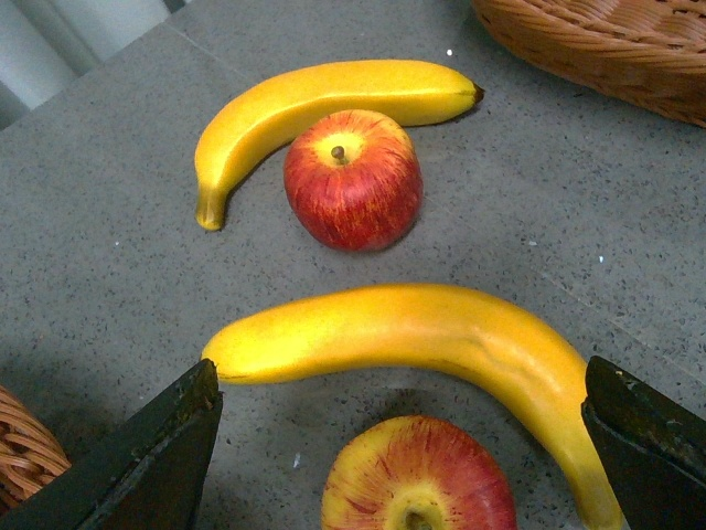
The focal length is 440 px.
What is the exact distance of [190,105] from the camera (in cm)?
34.6

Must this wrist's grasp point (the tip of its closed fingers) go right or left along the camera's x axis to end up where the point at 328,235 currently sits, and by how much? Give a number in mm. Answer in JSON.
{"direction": "left", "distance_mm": 21}

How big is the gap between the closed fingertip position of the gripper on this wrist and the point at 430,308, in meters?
0.09

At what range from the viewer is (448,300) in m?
0.19

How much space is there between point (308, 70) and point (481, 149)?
4.76 inches

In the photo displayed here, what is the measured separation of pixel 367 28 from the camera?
351 millimetres

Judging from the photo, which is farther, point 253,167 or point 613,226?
point 253,167

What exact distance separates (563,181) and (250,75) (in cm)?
24.8

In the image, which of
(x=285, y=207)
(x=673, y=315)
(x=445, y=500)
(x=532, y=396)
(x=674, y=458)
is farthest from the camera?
(x=285, y=207)

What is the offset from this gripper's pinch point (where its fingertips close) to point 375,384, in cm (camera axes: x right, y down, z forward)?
(0.2, 3.5, 11.6)

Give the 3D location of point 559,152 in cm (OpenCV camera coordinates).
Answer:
(12.4, -7.1, 26.2)

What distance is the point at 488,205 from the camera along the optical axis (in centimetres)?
25.4

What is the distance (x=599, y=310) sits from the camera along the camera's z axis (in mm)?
216

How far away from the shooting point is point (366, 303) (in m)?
0.20

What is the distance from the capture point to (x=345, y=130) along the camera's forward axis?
215 millimetres

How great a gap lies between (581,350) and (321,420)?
0.424ft

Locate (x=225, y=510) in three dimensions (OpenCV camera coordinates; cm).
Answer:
(-5.9, 11.1, 20.3)

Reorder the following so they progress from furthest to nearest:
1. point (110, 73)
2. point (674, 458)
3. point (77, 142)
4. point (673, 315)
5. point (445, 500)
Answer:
point (110, 73) → point (77, 142) → point (673, 315) → point (445, 500) → point (674, 458)

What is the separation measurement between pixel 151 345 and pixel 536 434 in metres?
0.20

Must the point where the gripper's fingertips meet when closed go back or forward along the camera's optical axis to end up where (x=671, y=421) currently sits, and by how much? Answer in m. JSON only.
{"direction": "back", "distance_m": 0.026}

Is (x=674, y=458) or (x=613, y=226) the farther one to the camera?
(x=613, y=226)

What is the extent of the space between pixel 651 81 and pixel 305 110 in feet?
0.64

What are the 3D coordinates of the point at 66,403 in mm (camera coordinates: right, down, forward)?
(-157, 72, 239)

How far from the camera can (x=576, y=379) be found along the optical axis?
0.17 metres

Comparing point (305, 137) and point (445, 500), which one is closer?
point (445, 500)

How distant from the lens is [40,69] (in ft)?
1.25

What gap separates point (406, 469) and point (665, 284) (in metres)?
0.17
